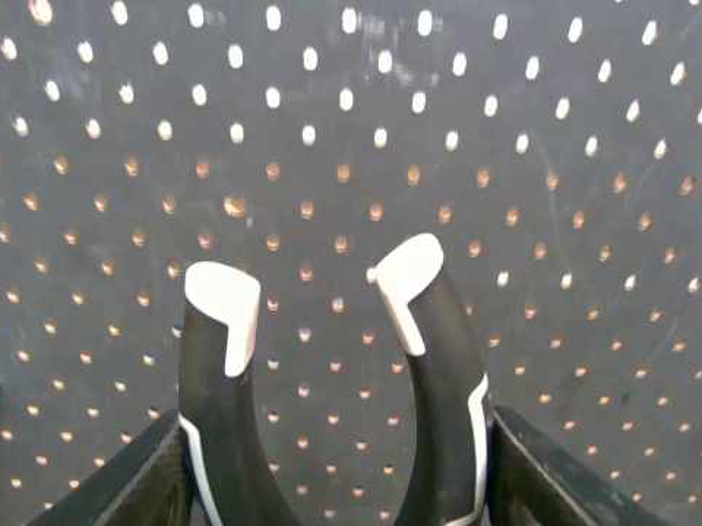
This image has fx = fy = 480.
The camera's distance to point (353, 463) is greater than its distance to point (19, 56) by 0.058 m.
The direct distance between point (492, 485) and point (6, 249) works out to 0.184 m.
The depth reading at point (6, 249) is 0.173 m.
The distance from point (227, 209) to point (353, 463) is 0.125 m.
